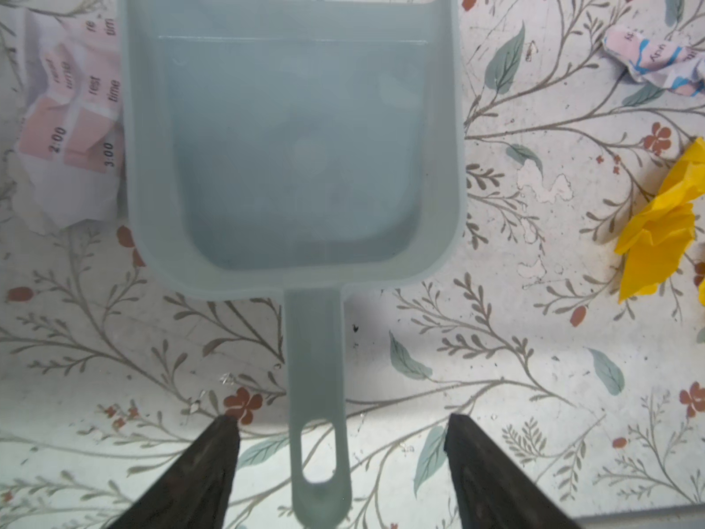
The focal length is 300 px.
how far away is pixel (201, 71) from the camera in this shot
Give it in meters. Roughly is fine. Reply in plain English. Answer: That's 0.12 meters.
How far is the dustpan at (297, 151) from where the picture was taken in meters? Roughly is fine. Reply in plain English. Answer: Maybe 0.13 meters.
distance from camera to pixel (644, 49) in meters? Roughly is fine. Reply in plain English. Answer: 0.15 meters from the camera.
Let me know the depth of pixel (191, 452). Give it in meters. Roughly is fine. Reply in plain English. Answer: Looks like 0.07 meters.
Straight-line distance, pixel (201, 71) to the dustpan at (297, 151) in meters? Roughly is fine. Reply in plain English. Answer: Close to 0.05 meters.
